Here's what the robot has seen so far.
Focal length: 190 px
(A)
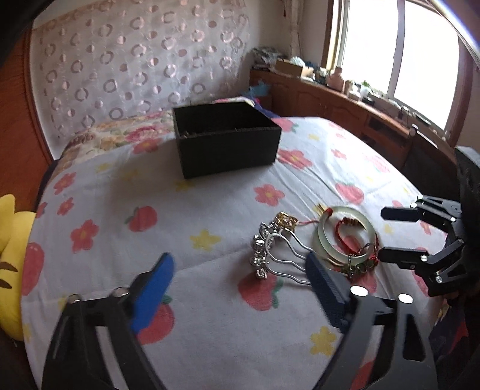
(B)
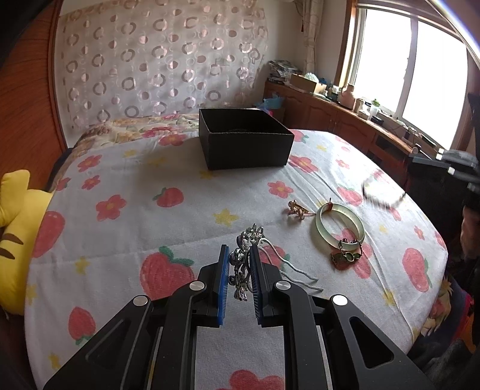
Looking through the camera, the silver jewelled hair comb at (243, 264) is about 0.116 metres away.
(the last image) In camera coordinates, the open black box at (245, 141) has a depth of 0.239 metres.
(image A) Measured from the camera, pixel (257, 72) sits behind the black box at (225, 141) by 1.555 metres.
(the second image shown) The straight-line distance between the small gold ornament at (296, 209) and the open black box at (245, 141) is 0.111 metres.
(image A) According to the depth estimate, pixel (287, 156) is 0.273 metres from the camera.
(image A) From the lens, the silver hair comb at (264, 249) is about 0.152 metres away.
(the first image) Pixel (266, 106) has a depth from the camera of 1.751 metres.
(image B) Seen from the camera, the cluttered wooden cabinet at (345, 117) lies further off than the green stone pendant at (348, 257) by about 1.035 metres.
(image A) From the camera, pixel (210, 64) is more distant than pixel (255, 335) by 1.454 metres.
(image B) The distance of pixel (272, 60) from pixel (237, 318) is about 2.502 metres.
